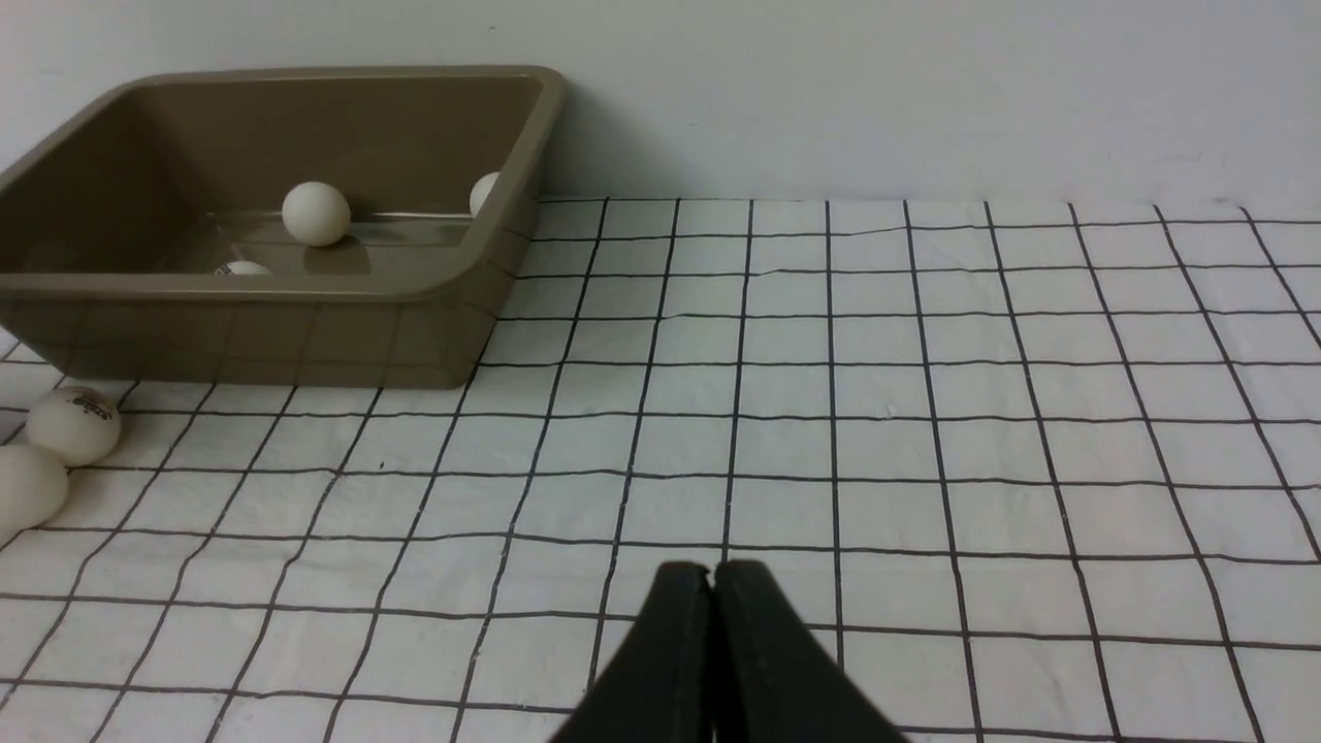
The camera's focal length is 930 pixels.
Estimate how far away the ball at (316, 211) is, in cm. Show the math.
Physical span ≈ 4.0 cm
Endpoints: (316, 182), (316, 246)
Apparent span = 246 − 182 = 64 px
Depth = focal length × physical span ÷ apparent span = 930 × 4.0 ÷ 64 = 58.1 cm
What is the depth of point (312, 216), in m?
0.58
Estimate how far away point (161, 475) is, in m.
0.47
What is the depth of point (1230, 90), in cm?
51.8
